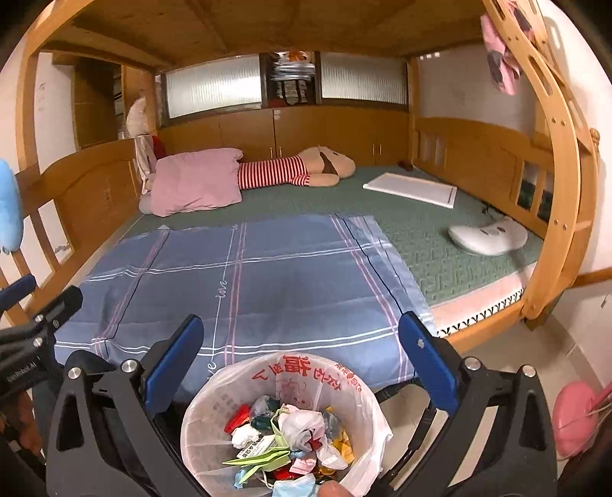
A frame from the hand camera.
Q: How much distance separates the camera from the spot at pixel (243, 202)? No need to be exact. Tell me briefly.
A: Estimated at 114 cm.
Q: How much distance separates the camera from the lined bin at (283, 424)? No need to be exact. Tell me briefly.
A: Estimated at 29 cm.
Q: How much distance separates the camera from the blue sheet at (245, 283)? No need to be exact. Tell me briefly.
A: Estimated at 59 cm.
